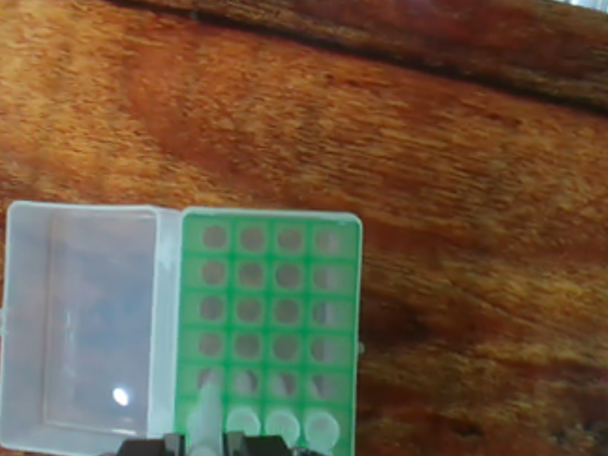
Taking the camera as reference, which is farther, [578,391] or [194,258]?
[578,391]

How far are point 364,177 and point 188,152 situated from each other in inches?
4.38

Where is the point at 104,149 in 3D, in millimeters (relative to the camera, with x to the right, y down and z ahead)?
(-125, -49, 520)

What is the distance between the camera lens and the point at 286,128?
0.530 metres

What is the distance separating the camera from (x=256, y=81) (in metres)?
0.528

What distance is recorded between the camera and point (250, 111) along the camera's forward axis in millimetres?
528

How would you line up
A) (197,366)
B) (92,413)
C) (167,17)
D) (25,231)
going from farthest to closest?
(167,17), (92,413), (25,231), (197,366)

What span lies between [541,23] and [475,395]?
234 millimetres

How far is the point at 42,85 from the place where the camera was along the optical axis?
0.516 meters

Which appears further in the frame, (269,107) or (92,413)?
(269,107)

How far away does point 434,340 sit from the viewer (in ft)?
1.772

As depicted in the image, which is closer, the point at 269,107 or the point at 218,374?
the point at 218,374

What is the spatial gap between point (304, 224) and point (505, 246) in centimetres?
19.4

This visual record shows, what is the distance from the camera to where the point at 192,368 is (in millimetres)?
389

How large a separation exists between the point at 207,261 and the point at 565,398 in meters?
0.273

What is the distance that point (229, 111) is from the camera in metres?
0.527

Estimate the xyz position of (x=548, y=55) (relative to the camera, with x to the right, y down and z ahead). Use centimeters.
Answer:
(15.1, -10.7, 54.5)

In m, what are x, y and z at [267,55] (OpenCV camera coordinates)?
(-0.023, -0.108, 0.529)

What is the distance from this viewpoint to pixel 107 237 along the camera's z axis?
471mm

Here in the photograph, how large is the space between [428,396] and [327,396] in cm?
16.2

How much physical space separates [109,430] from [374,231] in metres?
0.200

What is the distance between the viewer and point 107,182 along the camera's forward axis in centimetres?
52.0

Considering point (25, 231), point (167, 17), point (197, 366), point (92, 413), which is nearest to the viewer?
point (197, 366)
